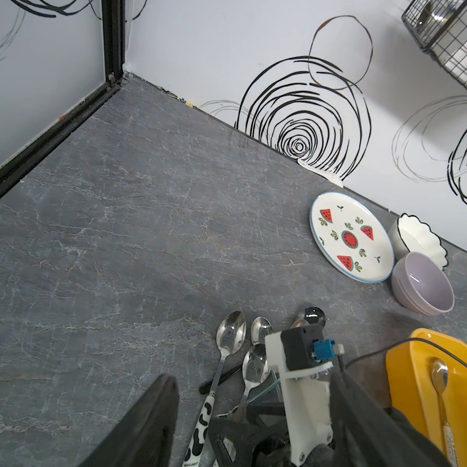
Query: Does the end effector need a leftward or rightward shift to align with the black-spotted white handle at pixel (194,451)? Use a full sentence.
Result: Measured against the claw, the black-spotted white handle at pixel (194,451) lies left.
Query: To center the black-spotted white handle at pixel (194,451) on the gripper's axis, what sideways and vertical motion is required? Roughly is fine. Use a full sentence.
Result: To center the black-spotted white handle at pixel (194,451) on the tool axis, the gripper moves 6cm to the left and 23cm down.
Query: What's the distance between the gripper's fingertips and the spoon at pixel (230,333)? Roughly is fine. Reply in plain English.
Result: Straight-line range from the fingertips to the spoon at pixel (230,333): 27cm.
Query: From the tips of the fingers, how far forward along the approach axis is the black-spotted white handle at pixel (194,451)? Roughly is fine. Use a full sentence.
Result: For the fingertips to be even with the black-spotted white handle at pixel (194,451), the arm must advance 9cm.
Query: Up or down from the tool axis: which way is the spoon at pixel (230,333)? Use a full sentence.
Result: In the gripper's frame, the vertical direction toward the spoon at pixel (230,333) is down.
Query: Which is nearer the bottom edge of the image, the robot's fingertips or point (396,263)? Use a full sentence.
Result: The robot's fingertips are nearer the bottom of the image than point (396,263).
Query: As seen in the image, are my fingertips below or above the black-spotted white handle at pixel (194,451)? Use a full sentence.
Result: The fingertips appear above the black-spotted white handle at pixel (194,451) in the image.
